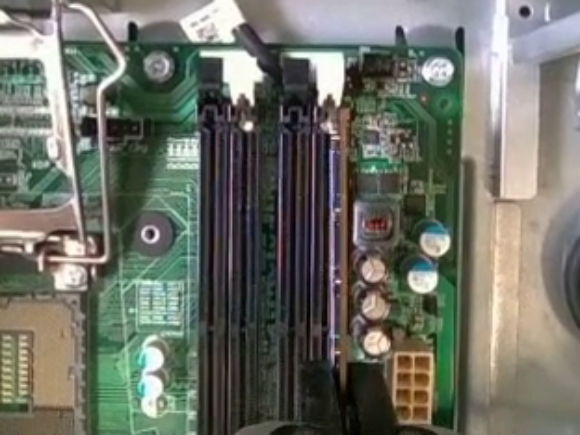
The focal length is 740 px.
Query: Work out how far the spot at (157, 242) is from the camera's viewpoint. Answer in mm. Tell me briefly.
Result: Estimated at 191 millimeters.
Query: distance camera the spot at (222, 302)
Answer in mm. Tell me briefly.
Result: About 188 millimeters.
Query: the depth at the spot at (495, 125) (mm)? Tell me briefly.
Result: The depth is 196 millimeters.
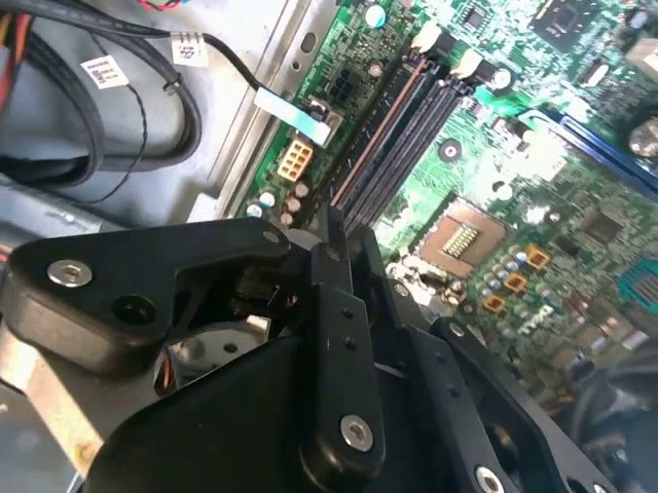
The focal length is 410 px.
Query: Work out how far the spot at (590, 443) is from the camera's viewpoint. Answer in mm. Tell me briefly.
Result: Estimated at 213 millimeters.
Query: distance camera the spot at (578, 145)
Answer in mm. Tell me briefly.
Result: About 194 millimeters.
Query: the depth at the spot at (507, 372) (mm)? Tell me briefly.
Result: The depth is 106 millimeters.
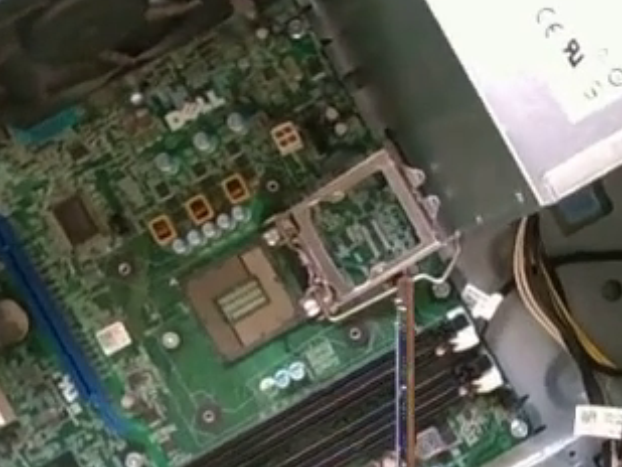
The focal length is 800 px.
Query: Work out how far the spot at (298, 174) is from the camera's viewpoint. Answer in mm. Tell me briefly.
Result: Estimated at 358 millimeters.
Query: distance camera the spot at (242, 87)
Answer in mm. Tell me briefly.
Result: About 363 millimeters.
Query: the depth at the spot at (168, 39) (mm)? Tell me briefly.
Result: The depth is 306 millimeters.
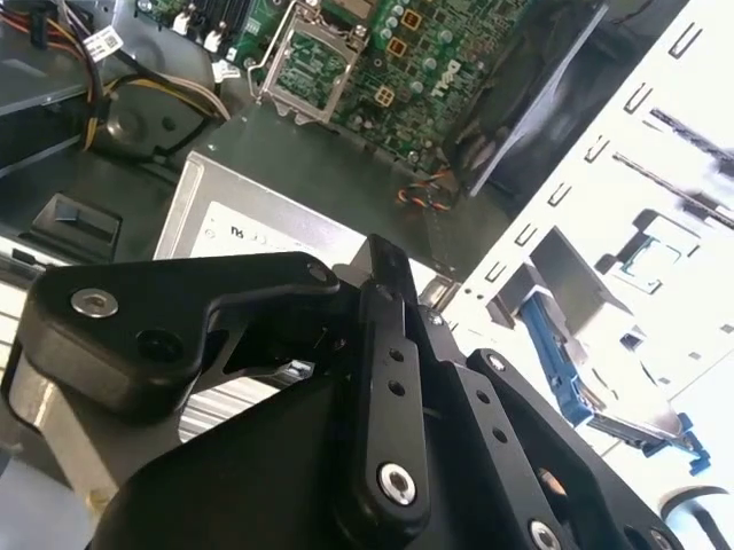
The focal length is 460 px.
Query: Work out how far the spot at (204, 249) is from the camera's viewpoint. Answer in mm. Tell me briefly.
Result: Estimated at 225 millimeters.
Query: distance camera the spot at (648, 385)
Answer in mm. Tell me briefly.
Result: About 343 millimeters.
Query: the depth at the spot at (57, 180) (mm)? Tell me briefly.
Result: The depth is 277 millimeters.
